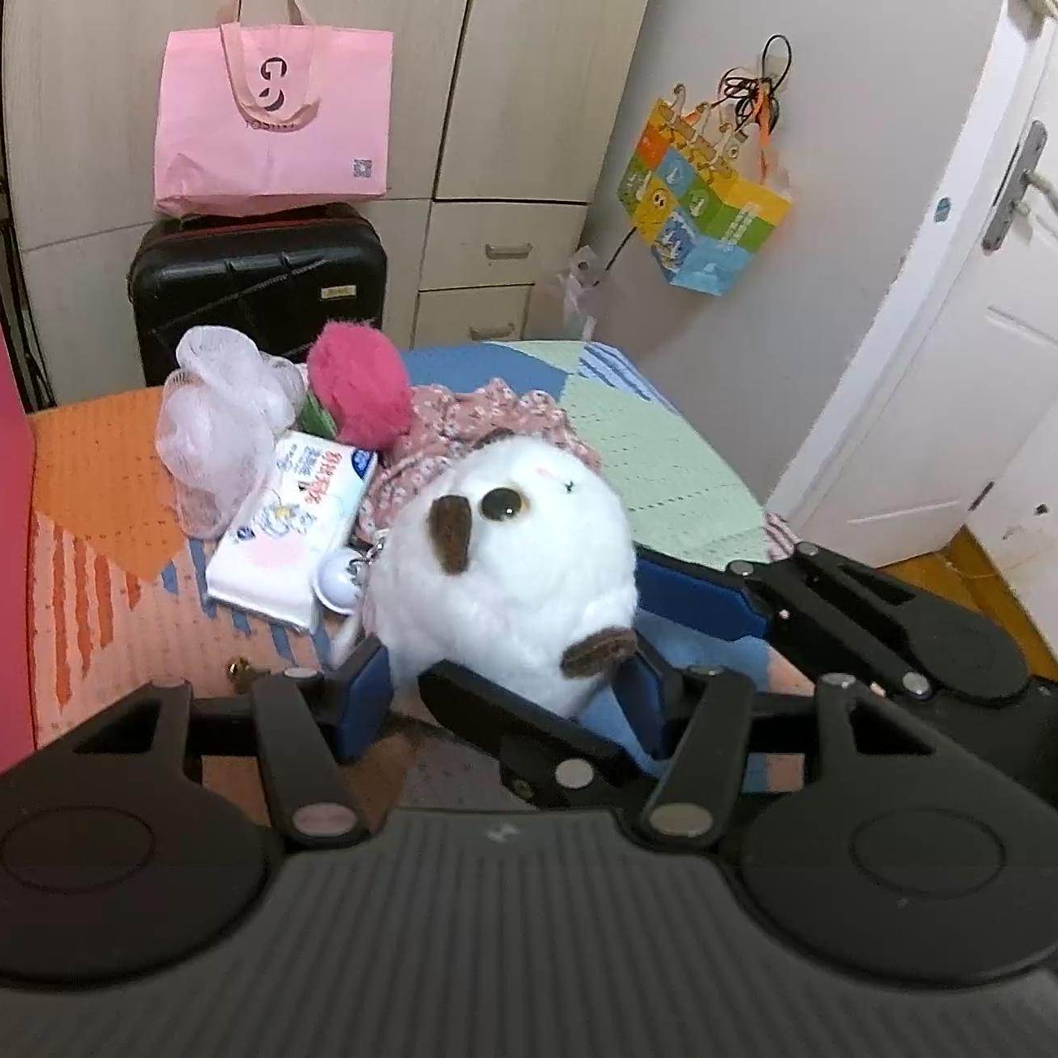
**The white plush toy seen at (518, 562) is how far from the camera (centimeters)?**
12.8 centimeters

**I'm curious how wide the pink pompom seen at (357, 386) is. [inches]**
1.5 inches

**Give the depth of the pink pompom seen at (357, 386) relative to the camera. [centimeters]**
22.9 centimeters

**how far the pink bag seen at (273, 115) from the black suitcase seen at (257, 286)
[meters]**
0.230 meters

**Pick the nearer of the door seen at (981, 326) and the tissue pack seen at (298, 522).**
the tissue pack

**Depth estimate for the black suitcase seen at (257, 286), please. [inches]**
26.8 inches

